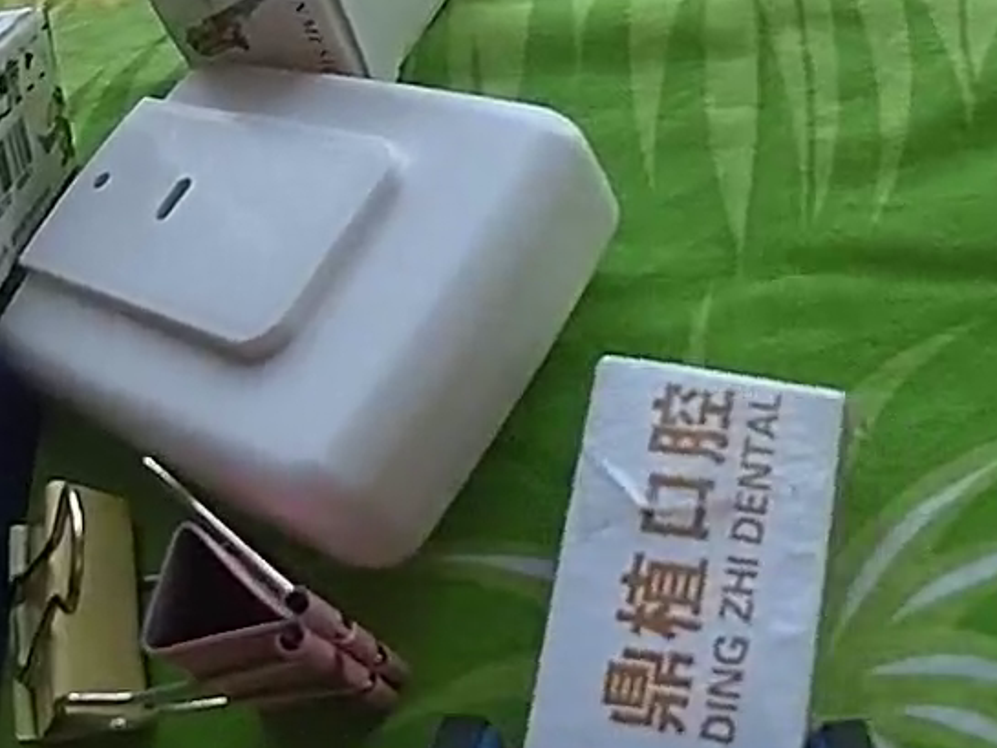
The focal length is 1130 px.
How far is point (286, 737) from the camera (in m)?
0.13
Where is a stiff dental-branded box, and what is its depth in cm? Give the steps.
Position in the image: (670, 708)
Opposite edges: (533, 695), (807, 742)
Size in pixels = sqrt((807 - 533)^2 + (742 - 695)^2) = 278 px
Actual size: about 2.9 cm
Depth = focal length * actual size / size in pixels = 1130 * 2.9 / 278 = 11.8 cm
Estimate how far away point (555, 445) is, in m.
0.15
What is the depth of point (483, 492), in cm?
14.5
